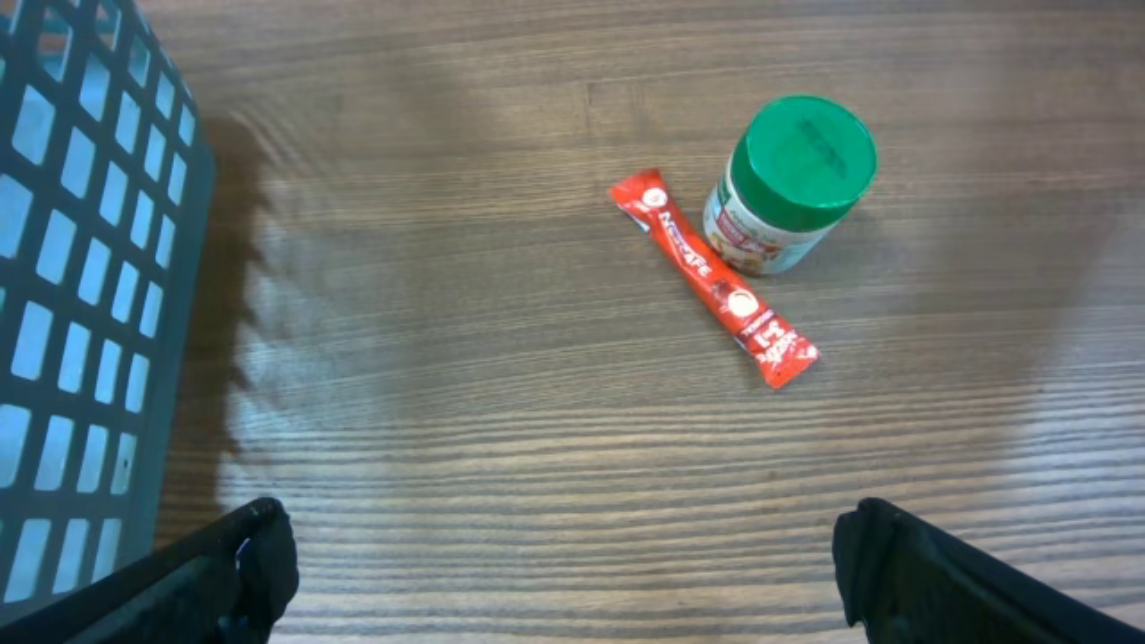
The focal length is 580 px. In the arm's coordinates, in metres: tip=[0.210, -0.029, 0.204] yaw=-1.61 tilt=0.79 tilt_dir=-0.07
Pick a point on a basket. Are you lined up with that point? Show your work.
Basket: at (104, 152)
Going straight down, the gripper lands at: (556, 526)
Gap right in the image ≈ -0.193 m
Gap up in the image ≈ 0.147 m
Image right, in the arm's axes = (cos(yaw), sin(yaw)) = (cos(-1.61), sin(-1.61)) = (-0.039, -0.999)
Image up, in the arm's axes = (-sin(yaw), cos(yaw)) = (0.999, -0.039)
Move = gap right × image right + gap up × image up = -0.193 × (-0.039, -0.999) + 0.147 × (0.999, -0.039) = (0.154, 0.187) m
Goal = tip + move = (0.210, -0.029) + (0.154, 0.187) = (0.364, 0.158) m
Distance to move = √(0.154² + 0.187²) = 0.242 m
Lined up (within 0.02 m)? 0.242 ≥ 0.02, so no
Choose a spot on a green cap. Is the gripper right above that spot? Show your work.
Green cap: at (805, 158)
Going straight down, the gripper lands at: (556, 526)
Gap right in the image ≈ 0.117 m
Gap up in the image ≈ 0.171 m
Image right, in the arm's axes = (cos(yaw), sin(yaw)) = (cos(-1.61), sin(-1.61)) = (-0.039, -0.999)
Image up, in the arm's axes = (-sin(yaw), cos(yaw)) = (0.999, -0.039)
Move = gap right × image right + gap up × image up = 0.117 × (-0.039, -0.999) + 0.171 × (0.999, -0.039) = (0.166, -0.124) m
Goal = tip + move = (0.210, -0.029) + (0.166, -0.124) = (0.376, -0.153) m
Distance to move = √(0.166² + (-0.124)²) = 0.207 m
Lined up (within 0.02 m)? 0.207 ≥ 0.02, so no
